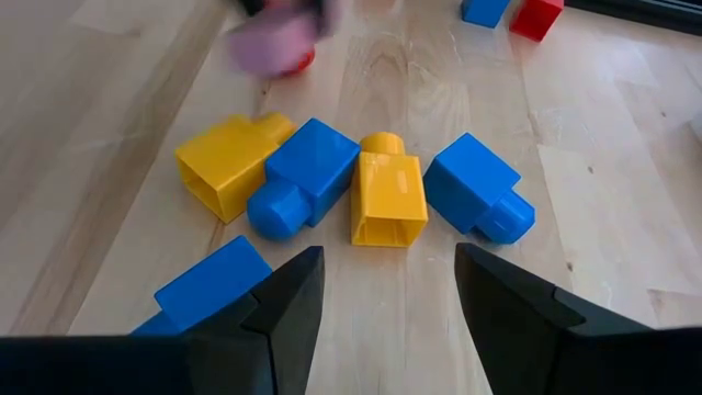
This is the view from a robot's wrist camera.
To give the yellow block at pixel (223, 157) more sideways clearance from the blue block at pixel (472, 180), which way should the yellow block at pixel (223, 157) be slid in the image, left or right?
left

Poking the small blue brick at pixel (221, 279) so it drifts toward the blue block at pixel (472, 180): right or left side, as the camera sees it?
left

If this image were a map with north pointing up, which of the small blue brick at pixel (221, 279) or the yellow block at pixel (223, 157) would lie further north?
the yellow block

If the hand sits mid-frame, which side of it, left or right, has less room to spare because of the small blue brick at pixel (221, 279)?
left

